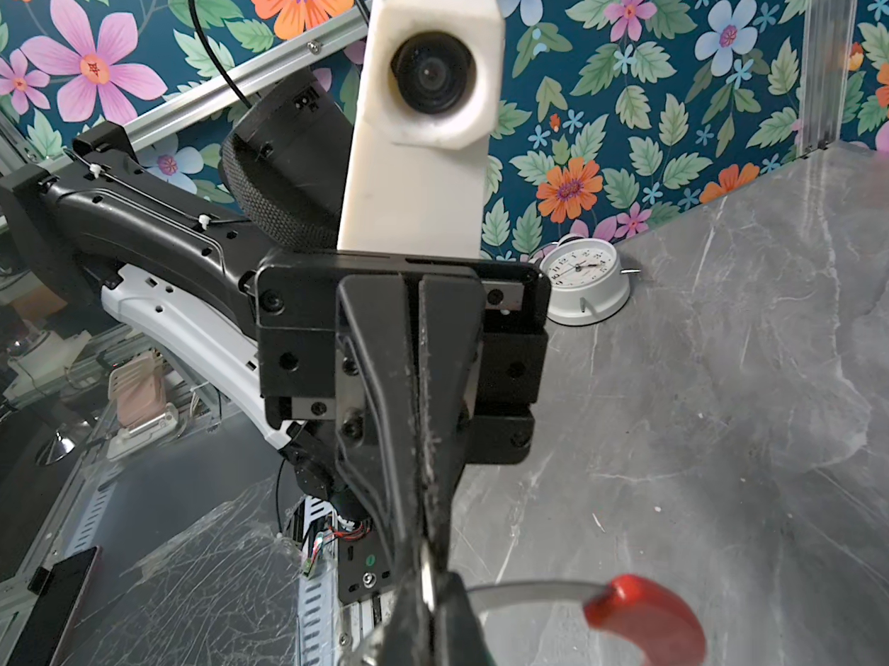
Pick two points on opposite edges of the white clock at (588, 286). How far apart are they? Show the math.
True size ≈ 11.7 cm
Endpoints: (582, 238), (594, 322)
Size in the image = √((594 − 582)² + (322 − 238)²) = 85 px
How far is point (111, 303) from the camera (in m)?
0.386
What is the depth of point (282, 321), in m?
0.159
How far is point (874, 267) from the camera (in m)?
0.508
